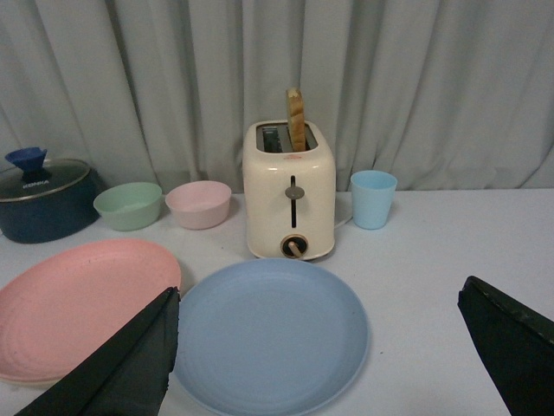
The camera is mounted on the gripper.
If the pink plate at [64, 307] were knocked straight sideways toward the farther of the photo's left and right edges, which edge would it head for, left or right? right
If the robot turns its camera a little to the right, does the pink plate at [64, 307] move toward the middle of the view? no
